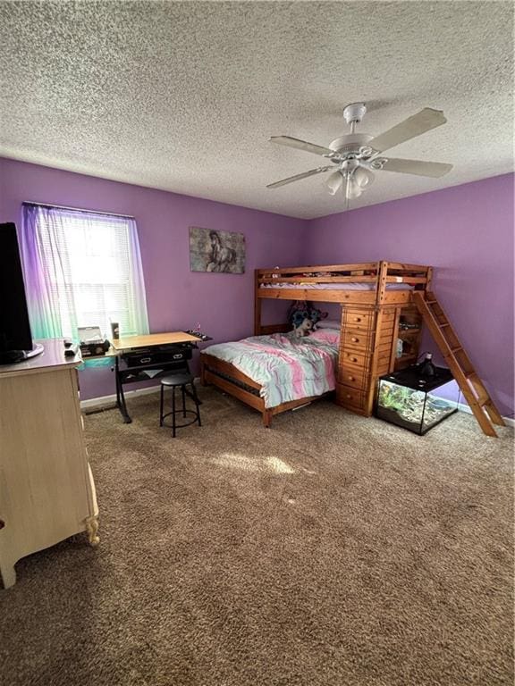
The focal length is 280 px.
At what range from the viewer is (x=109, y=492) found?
1.97 m

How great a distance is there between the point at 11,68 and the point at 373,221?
3894 millimetres

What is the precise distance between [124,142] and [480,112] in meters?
2.58

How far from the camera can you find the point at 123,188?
3211 mm

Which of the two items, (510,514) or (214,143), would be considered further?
(214,143)

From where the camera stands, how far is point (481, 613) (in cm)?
127

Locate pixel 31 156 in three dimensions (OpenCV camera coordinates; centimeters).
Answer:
(-206, -170, 254)

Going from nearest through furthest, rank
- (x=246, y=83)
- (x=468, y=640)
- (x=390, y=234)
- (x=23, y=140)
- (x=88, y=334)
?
(x=468, y=640)
(x=246, y=83)
(x=23, y=140)
(x=88, y=334)
(x=390, y=234)

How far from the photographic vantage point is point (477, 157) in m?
2.46

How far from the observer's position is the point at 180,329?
3.88 meters

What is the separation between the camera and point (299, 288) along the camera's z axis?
371 cm

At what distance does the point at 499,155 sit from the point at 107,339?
13.6ft

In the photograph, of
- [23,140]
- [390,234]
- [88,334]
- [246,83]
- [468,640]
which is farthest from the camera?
[390,234]

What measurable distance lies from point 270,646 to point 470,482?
72.9 inches

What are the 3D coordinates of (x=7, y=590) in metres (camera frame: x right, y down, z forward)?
(-1.20, 1.19, 1.34)

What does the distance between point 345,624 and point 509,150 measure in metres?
3.50

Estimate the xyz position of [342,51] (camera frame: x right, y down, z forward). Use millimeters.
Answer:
(410, -1401, 1335)

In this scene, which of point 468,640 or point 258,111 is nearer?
point 468,640

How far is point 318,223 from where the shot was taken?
4.82m

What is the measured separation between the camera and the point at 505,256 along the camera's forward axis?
288 centimetres

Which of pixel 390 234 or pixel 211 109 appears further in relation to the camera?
pixel 390 234

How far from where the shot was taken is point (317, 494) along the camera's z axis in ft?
6.48

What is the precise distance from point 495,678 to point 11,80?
3.60 meters
